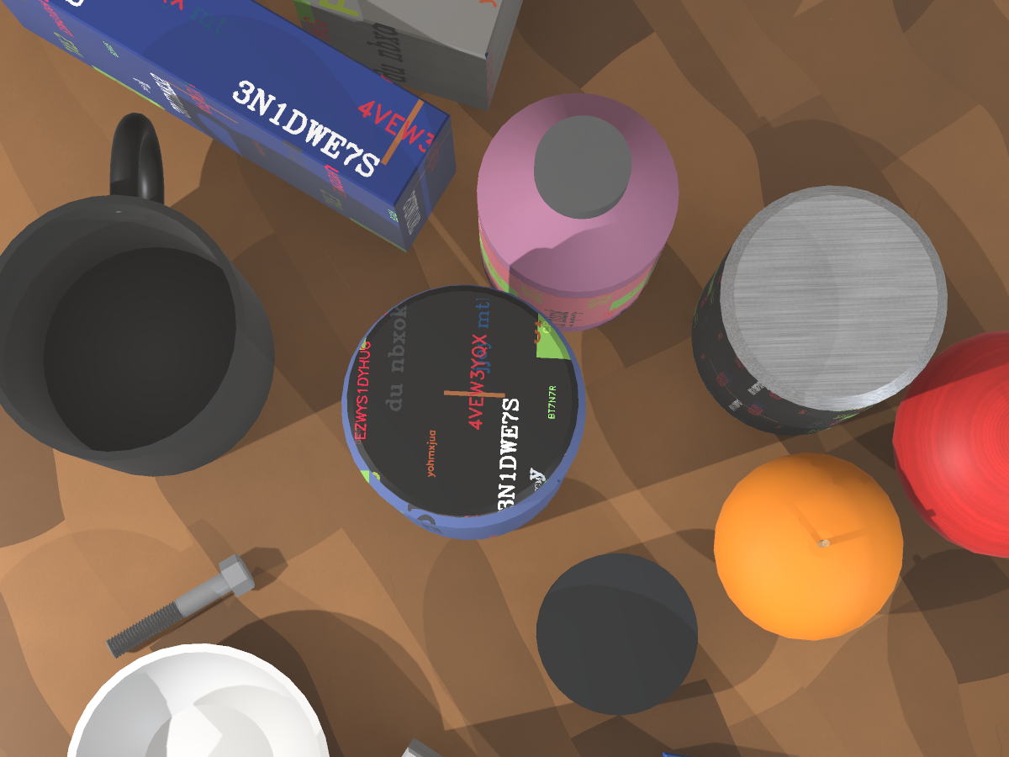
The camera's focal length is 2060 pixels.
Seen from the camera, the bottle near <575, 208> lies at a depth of 63.1 centimetres.
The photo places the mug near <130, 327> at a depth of 77.1 centimetres.
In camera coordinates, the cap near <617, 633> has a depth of 74.1 centimetres.
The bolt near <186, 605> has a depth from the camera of 75.4 centimetres.
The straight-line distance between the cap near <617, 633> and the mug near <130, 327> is 21.4 centimetres.
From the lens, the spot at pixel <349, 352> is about 77.4 centimetres away.
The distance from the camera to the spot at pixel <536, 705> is 76.0 centimetres.
